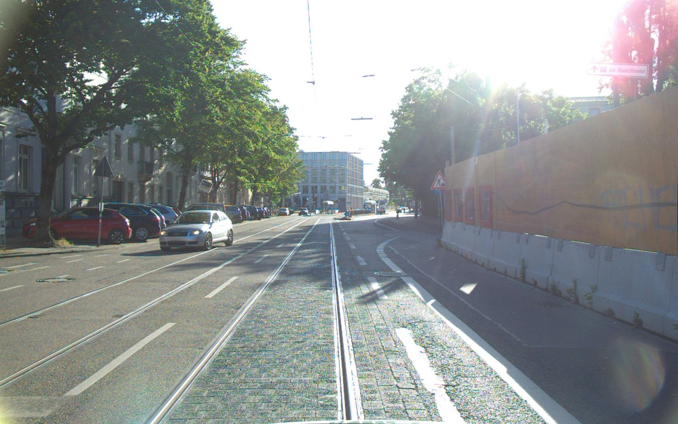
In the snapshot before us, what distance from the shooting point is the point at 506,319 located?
309 inches

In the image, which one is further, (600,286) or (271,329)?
(600,286)

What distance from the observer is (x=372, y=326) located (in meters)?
7.24

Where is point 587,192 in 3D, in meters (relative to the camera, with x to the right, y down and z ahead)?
(4.17, -0.27, 9.81)

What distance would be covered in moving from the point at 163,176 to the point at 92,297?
43.4 meters

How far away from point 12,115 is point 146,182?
19.6m

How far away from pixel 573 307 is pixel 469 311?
1.95 m

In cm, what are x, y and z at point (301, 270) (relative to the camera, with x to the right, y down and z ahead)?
(-103, 139, 1357)

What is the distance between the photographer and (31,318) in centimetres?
774

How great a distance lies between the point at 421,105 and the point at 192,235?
99.2 ft

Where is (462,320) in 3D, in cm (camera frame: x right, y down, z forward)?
(158, 144, 768)

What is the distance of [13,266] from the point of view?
14.5 metres

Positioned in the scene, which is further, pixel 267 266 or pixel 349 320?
pixel 267 266

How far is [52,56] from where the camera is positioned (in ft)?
52.7

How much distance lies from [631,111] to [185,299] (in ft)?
24.0

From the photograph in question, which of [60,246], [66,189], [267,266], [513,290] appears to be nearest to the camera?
[513,290]

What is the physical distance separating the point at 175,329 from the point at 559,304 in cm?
608

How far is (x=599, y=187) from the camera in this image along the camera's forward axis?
9.37 meters

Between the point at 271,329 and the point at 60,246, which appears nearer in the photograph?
the point at 271,329

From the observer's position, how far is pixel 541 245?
12.1 meters

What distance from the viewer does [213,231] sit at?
20902mm

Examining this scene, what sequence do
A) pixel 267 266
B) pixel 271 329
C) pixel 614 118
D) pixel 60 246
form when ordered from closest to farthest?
1. pixel 271 329
2. pixel 614 118
3. pixel 267 266
4. pixel 60 246

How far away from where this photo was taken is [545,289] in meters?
11.0
